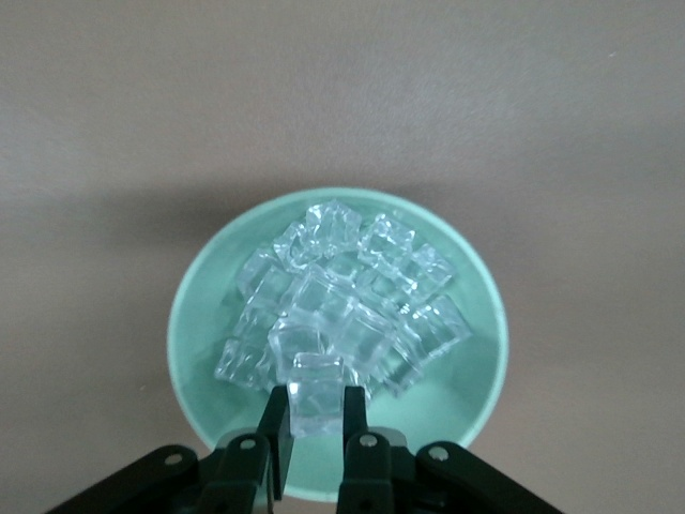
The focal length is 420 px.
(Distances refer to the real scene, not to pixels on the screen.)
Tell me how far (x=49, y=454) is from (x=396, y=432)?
0.213 metres

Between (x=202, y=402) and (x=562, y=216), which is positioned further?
(x=562, y=216)

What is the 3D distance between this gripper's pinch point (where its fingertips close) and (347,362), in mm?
26

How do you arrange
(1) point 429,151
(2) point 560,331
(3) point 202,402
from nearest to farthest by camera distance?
(3) point 202,402, (1) point 429,151, (2) point 560,331

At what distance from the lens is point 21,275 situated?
20.9 centimetres

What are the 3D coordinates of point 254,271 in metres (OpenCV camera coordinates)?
(-0.039, 0.006, 0.180)

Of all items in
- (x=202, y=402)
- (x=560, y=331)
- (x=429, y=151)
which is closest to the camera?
(x=202, y=402)

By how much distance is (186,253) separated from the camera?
208 millimetres

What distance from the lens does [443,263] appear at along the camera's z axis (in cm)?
17.5

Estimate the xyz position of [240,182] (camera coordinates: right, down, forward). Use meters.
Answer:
(-0.050, -0.037, 0.200)

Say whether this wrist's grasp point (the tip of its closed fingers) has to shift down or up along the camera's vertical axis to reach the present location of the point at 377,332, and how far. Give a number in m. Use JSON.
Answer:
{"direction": "up", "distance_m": 0.027}

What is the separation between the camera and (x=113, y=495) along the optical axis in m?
0.095

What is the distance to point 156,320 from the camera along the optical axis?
21.6cm

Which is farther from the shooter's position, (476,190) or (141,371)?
(141,371)

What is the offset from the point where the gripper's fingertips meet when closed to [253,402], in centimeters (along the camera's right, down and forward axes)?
(-3.2, 0.7, 2.9)

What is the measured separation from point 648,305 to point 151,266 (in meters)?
0.258

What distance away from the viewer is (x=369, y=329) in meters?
0.181

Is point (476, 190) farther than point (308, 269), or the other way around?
point (476, 190)

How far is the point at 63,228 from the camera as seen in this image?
8.03 inches

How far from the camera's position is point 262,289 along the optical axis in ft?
0.600

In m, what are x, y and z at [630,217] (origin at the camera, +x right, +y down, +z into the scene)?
(0.143, -0.020, 0.205)

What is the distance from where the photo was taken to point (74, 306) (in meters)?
0.213

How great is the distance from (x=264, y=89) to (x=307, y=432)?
0.150 meters

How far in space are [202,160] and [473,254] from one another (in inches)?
5.19

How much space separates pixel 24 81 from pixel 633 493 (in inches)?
15.35

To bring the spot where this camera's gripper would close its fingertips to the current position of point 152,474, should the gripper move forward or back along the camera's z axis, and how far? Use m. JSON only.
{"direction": "back", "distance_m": 0.061}

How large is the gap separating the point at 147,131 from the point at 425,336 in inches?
6.33
